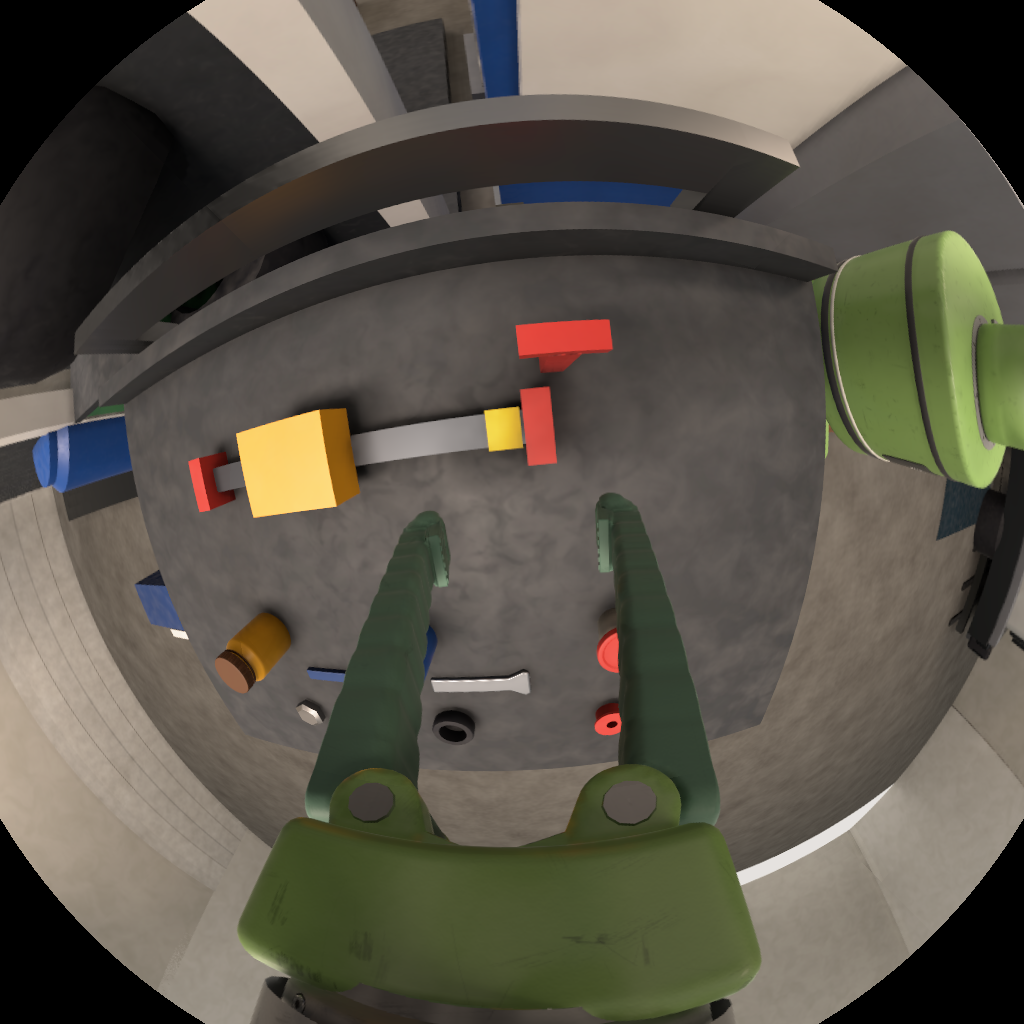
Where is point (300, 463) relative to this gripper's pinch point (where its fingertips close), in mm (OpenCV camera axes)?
(-190, -56, 41)

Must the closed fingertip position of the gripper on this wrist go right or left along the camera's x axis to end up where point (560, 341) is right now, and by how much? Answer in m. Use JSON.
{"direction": "right", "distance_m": 0.024}

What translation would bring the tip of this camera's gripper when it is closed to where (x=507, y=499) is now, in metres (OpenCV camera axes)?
(-0.010, -0.026, 0.128)

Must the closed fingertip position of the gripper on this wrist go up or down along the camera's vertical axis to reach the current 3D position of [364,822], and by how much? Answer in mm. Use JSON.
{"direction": "down", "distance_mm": 40}

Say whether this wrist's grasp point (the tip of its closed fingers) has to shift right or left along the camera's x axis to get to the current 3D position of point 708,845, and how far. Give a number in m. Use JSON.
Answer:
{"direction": "right", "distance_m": 0.020}

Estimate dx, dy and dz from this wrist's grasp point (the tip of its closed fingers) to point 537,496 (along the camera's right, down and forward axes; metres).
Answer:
(0.020, -0.029, 0.126)

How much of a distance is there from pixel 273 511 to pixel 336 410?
0.370 feet

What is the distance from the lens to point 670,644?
3.45 inches

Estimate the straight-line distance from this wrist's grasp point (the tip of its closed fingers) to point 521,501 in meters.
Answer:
0.130

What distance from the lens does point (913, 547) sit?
4.387 feet

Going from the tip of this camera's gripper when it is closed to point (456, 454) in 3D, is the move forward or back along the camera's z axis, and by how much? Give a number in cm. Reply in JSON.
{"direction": "forward", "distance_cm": 11.6}

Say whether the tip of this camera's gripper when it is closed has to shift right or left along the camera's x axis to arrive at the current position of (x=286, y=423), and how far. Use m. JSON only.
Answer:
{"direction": "left", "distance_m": 0.203}

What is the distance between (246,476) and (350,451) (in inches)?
4.34

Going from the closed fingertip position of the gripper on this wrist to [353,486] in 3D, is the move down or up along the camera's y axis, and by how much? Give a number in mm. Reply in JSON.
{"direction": "up", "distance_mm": 38}

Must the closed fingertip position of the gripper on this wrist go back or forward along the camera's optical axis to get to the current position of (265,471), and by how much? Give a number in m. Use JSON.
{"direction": "forward", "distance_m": 0.044}

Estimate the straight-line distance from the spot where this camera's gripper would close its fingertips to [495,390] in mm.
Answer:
164

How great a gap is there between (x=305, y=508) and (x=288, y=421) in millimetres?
79

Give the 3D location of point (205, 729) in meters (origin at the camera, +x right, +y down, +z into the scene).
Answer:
(-2.870, 2.037, 2.044)

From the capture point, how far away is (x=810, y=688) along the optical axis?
1641mm

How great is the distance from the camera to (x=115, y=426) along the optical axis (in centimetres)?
73.9
